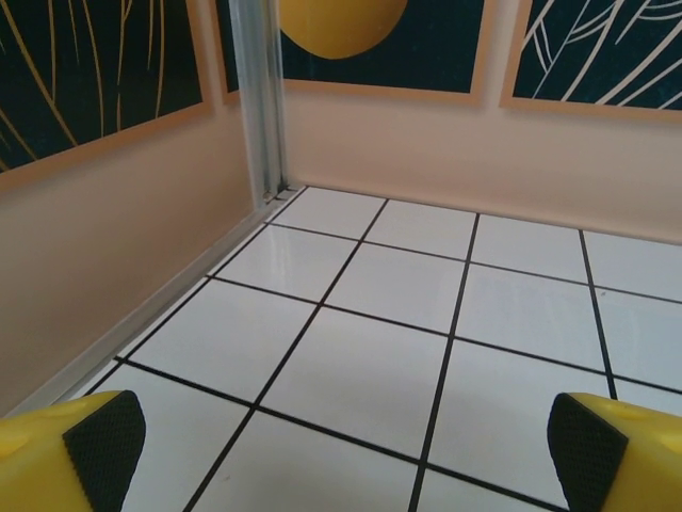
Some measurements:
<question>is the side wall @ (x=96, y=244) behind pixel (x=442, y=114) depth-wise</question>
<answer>no</answer>
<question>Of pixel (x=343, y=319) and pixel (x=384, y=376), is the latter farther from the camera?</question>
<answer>no</answer>
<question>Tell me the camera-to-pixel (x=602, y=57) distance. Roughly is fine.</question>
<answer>about 0.38 meters</answer>
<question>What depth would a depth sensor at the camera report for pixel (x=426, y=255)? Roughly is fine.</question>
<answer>about 0.39 meters</answer>
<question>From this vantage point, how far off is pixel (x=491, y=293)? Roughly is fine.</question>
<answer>about 0.34 meters</answer>
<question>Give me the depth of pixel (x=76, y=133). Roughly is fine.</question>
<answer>about 0.31 meters</answer>
